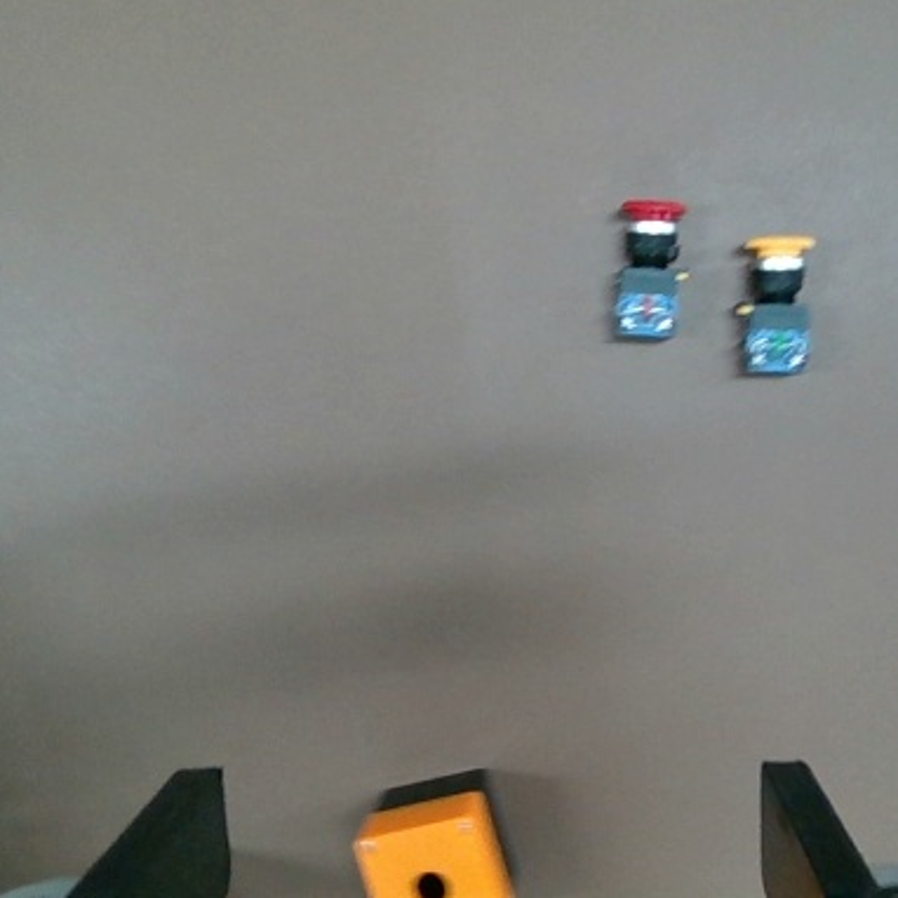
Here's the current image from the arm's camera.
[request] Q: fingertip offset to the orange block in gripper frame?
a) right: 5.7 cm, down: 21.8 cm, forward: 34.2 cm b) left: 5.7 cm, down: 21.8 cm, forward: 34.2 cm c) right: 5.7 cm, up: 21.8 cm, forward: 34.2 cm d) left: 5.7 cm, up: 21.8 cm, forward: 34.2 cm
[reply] b) left: 5.7 cm, down: 21.8 cm, forward: 34.2 cm
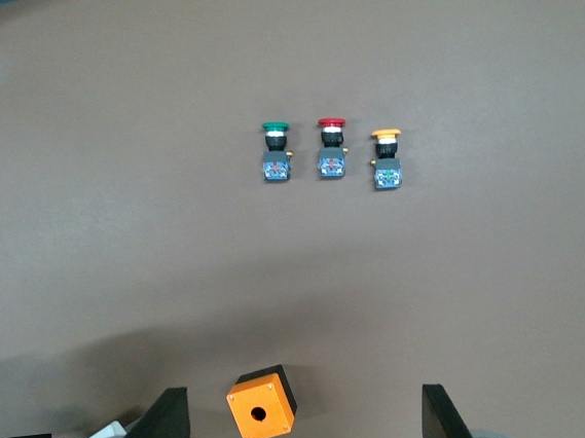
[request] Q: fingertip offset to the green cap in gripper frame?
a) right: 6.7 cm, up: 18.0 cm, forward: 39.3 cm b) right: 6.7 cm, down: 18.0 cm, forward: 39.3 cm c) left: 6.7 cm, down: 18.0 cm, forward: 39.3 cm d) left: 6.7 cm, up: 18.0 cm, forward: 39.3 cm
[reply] d) left: 6.7 cm, up: 18.0 cm, forward: 39.3 cm
